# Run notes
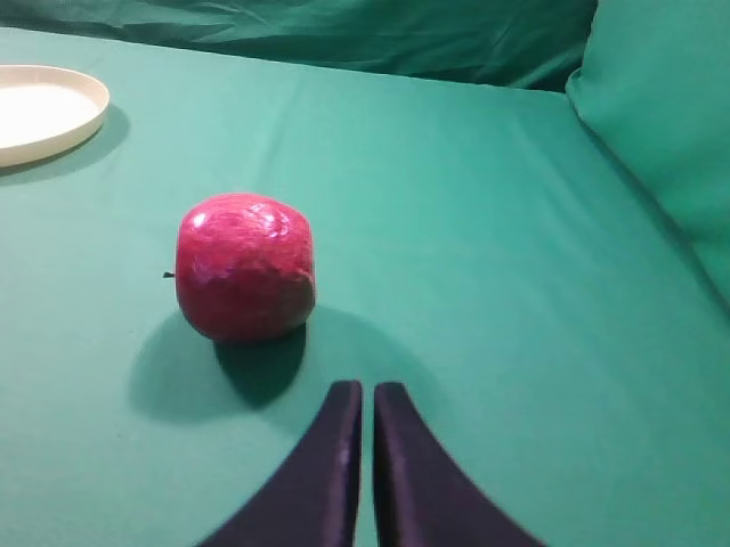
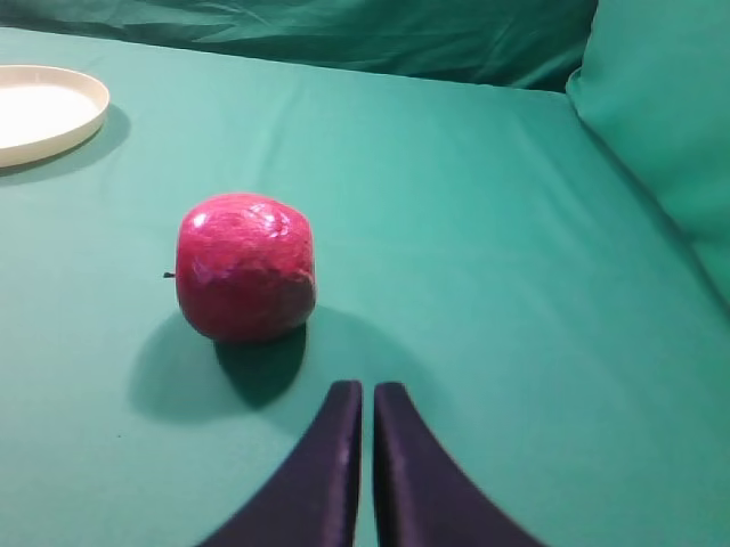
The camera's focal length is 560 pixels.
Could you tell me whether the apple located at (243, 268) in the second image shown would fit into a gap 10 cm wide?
yep
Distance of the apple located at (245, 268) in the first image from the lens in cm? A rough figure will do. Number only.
27
